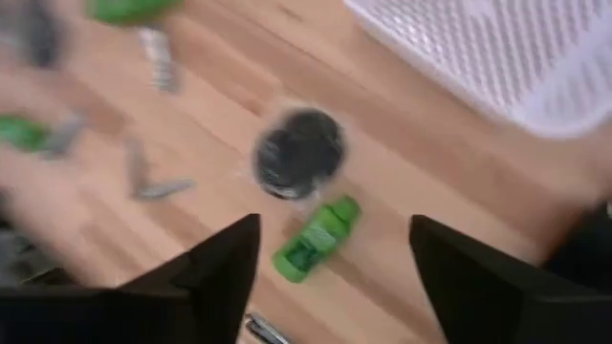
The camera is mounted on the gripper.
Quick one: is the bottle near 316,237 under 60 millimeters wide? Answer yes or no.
Yes
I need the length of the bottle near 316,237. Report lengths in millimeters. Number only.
101
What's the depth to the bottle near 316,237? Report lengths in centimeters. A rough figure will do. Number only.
29
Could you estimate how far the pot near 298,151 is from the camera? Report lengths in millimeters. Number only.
304
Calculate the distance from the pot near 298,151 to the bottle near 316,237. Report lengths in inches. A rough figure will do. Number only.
3
